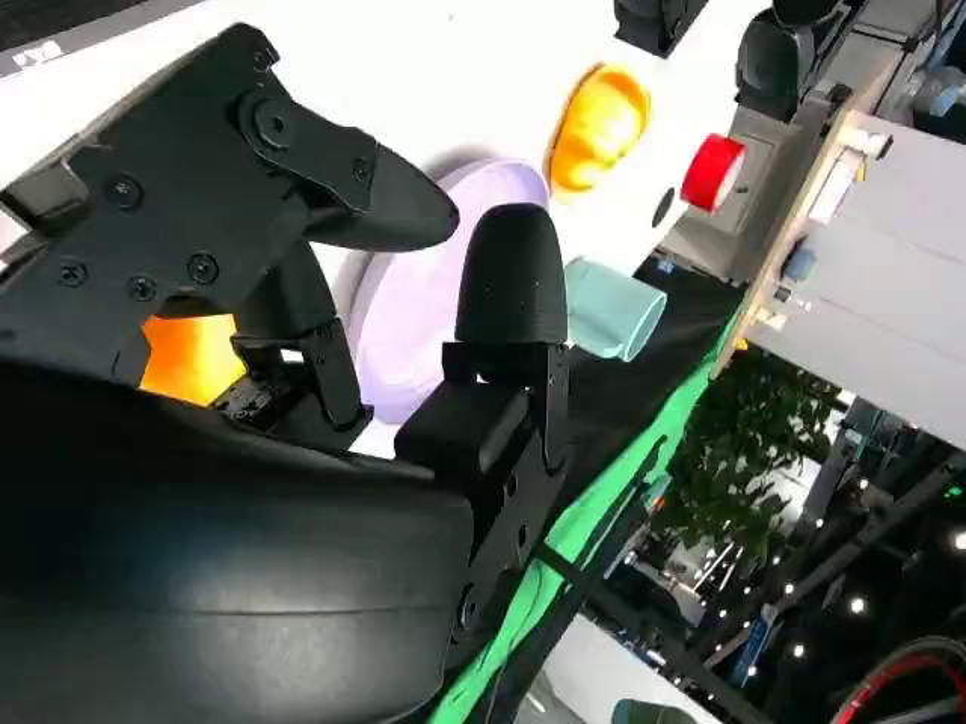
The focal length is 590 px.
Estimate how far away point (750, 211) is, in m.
1.96
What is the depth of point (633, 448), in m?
1.01
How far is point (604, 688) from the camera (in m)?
1.77
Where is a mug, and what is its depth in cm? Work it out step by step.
Location: (615, 312)
Opposite edges: (587, 350), (620, 275)
Span in pixels = sqrt((620 - 587)^2 + (350 - 275)^2) = 82 px
Real span: about 8.0 cm
Distance from the camera = focal length * real span / span in pixels = 590 * 8.0 / 82 = 57.6 cm
